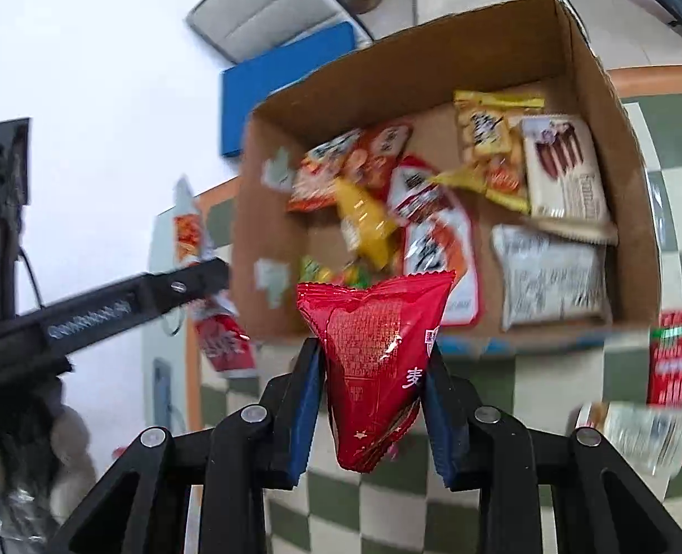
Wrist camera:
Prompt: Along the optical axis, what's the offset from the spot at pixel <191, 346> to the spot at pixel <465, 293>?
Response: Depth difference is -31.0 centimetres.

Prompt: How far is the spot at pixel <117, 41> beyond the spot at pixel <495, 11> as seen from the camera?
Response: It's 42.5 centimetres farther away.

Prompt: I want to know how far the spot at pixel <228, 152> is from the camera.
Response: Somewhere near 96.0 centimetres.

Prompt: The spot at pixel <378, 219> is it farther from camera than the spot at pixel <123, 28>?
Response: no

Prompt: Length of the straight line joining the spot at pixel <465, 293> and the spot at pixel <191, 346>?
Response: I get 52.2 centimetres.

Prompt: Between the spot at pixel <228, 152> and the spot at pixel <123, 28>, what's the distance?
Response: The distance is about 54.5 centimetres.

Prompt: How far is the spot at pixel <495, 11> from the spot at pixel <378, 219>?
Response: Roughly 22.8 centimetres.

